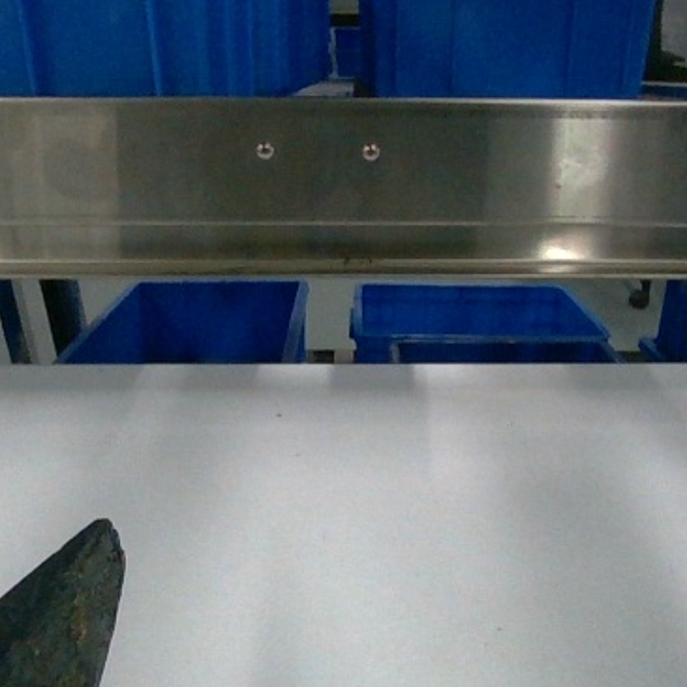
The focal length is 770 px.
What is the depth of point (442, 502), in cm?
40.3
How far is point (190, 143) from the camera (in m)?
0.405
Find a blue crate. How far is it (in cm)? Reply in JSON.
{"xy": [134, 335], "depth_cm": 134.0}
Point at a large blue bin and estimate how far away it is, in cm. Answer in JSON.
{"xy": [492, 15], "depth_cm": 84.4}
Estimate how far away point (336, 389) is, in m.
0.494
